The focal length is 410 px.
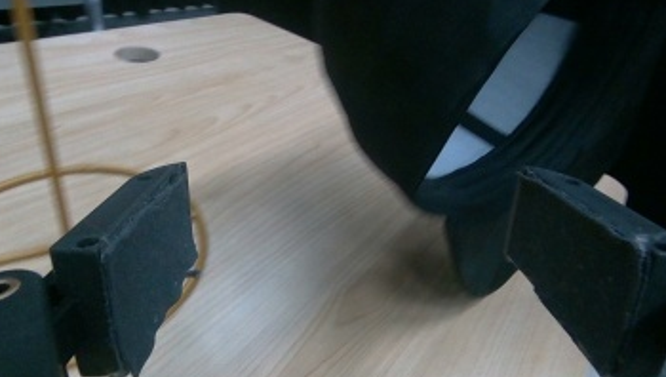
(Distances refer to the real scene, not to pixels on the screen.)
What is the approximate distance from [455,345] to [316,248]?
10.5 cm

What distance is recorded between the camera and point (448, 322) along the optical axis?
0.854ft

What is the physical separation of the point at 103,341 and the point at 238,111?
1.213ft

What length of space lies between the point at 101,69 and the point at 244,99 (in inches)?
6.22

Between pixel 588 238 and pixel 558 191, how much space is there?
13mm

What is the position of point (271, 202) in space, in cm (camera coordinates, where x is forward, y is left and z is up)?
(31.5, 4.8, -1.1)

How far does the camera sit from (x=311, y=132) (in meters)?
0.411

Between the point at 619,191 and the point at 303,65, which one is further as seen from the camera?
the point at 303,65

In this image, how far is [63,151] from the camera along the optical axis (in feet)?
1.021

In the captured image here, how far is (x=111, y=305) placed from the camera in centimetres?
6.5

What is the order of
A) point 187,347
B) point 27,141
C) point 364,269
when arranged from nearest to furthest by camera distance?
point 187,347, point 364,269, point 27,141

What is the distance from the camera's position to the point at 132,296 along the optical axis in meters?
0.071

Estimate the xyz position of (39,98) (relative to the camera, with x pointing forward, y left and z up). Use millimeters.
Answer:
(182, 136, 42)

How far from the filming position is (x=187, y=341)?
8.41 inches

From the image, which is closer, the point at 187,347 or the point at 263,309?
the point at 187,347

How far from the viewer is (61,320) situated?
2.37 inches

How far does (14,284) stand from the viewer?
0.061m
